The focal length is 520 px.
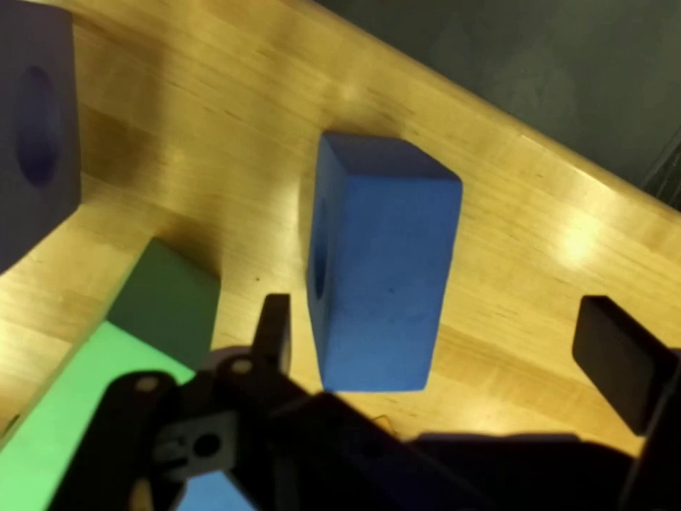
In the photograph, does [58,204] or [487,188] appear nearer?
[58,204]

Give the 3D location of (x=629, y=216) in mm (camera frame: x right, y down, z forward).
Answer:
(139, -19, 251)

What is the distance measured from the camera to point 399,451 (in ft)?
0.27

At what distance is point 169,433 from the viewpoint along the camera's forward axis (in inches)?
4.01

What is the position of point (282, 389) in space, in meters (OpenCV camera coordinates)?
(-0.012, 0.027, 0.105)

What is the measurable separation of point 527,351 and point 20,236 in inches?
9.17

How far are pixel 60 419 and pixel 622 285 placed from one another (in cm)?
25.5

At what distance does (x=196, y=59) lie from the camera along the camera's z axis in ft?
0.66

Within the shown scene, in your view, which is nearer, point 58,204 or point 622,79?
point 58,204

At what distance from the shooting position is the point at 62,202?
0.19 metres

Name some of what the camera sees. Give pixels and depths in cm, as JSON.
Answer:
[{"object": "blue block", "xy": [391, 277], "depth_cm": 16.0}, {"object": "table", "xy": [522, 241], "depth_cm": 24.8}, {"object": "green block", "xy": [78, 397], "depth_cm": 16.4}]

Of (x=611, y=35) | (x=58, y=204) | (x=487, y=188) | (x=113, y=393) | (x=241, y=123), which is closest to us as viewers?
(x=113, y=393)

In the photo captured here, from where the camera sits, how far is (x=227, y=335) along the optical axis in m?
0.25

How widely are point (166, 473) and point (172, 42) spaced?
0.519 ft

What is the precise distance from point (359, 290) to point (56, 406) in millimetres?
102

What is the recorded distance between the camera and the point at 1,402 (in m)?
0.24

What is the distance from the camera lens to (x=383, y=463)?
0.08m

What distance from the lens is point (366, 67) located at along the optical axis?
0.690 ft
